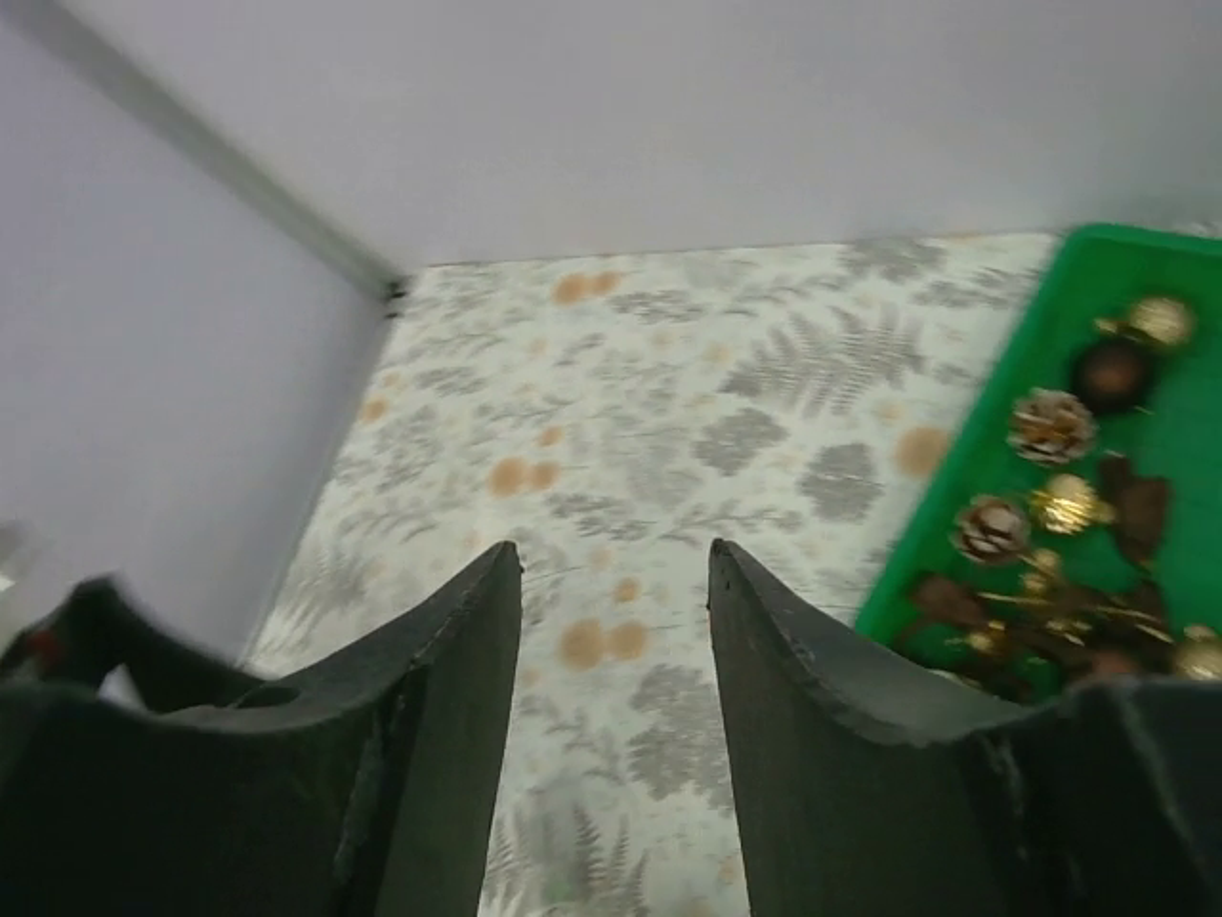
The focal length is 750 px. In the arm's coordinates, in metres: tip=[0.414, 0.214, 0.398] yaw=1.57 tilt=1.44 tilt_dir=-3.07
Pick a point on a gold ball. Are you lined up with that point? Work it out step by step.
Gold ball: pixel (1159, 319)
Spot straight below the gripper: (928, 794)
Gap right in the image ≈ 0.191 m
Gap up in the image ≈ 0.239 m
Image right, in the arm's axes = (cos(yaw), sin(yaw)) = (cos(1.57), sin(1.57)) = (0.001, 1.000)
Image up, in the arm's axes = (-sin(yaw), cos(yaw)) = (-1.000, 0.001)
Move = gap right * image right + gap up * image up = 0.191 * (0.001, 1.000) + 0.239 * (-1.000, 0.001) = (-0.239, 0.191) m
Target = tip + move = (0.414, 0.214) + (-0.239, 0.191) = (0.175, 0.405) m
Distance to move = sqrt((-0.239)^2 + 0.191^2) = 0.306 m
Lined up (within 0.02 m)? 0.306 >= 0.02, so no
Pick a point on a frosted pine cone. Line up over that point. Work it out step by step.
Frosted pine cone: pixel (1051, 421)
Spot straight below the gripper: (928, 794)
Gap right in the image ≈ 0.119 m
Gap up in the image ≈ 0.190 m
Image right, in the arm's axes = (cos(yaw), sin(yaw)) = (cos(1.57), sin(1.57)) = (0.001, 1.000)
Image up, in the arm's axes = (-sin(yaw), cos(yaw)) = (-1.000, 0.001)
Move = gap right * image right + gap up * image up = 0.119 * (0.001, 1.000) + 0.190 * (-1.000, 0.001) = (-0.190, 0.119) m
Target = tip + move = (0.414, 0.214) + (-0.190, 0.119) = (0.224, 0.333) m
Distance to move = sqrt((-0.190)^2 + 0.119^2) = 0.224 m
Lined up to begin with (within 0.02 m)? 0.224 >= 0.02, so no
